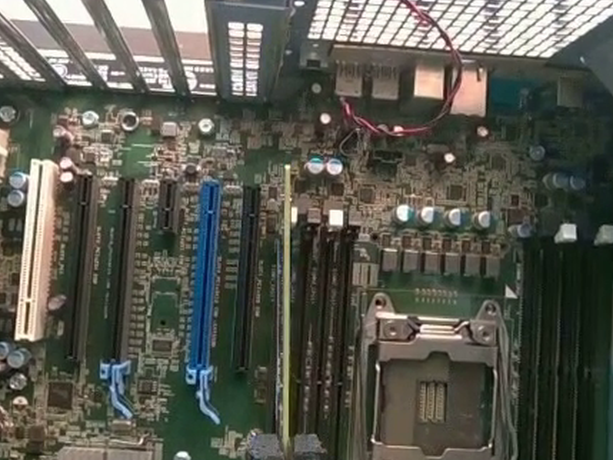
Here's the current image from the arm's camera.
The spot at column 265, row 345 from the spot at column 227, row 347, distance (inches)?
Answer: 0.7 inches
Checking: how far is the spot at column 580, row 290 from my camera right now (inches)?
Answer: 11.7 inches
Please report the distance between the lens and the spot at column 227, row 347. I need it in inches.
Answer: 10.9 inches
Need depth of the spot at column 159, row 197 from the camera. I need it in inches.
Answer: 10.7 inches
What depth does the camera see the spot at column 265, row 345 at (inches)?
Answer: 11.0 inches
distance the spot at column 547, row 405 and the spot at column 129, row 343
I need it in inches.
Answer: 8.3 inches
